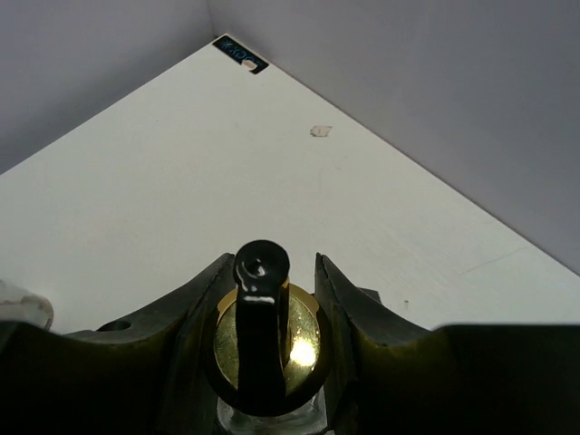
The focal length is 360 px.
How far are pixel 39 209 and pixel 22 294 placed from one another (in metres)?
0.118

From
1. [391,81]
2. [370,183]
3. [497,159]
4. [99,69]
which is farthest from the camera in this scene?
[99,69]

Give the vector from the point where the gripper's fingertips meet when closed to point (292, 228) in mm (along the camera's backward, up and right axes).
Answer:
(-297, 9, 9)

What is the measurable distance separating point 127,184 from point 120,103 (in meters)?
0.155

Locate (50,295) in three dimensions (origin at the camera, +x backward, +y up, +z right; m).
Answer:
(-0.407, -0.085, -0.278)

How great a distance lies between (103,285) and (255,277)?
0.387 meters

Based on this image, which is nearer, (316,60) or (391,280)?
(391,280)

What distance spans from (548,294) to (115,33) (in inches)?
26.71

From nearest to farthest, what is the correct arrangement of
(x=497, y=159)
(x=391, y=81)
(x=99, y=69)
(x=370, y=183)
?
(x=497, y=159) → (x=391, y=81) → (x=370, y=183) → (x=99, y=69)

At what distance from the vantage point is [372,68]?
1.452ft

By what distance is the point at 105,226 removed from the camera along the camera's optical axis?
448 millimetres

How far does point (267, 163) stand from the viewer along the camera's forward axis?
49.1 centimetres

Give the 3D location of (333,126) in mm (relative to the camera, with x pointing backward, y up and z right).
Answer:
(-521, 142, 64)

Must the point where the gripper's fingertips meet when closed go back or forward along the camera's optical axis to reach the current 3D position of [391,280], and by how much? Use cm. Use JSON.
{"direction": "forward", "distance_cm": 26.6}

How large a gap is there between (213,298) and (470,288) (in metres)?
0.391

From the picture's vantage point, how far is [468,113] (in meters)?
0.386

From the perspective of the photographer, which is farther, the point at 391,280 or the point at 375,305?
the point at 391,280

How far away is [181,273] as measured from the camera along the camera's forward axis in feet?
1.376

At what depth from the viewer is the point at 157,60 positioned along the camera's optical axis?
599 millimetres

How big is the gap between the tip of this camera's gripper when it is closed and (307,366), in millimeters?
58

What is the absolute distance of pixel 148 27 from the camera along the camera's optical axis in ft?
1.812

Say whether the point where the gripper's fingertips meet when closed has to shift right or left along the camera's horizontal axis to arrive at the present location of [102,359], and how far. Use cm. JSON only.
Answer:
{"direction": "left", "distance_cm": 1.8}

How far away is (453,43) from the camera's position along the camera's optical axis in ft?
1.144

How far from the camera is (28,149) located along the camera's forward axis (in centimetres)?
53.3

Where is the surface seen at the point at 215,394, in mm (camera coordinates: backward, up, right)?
(-102, -50, -22)

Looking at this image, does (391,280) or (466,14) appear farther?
(391,280)

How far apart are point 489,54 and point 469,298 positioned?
0.257 metres
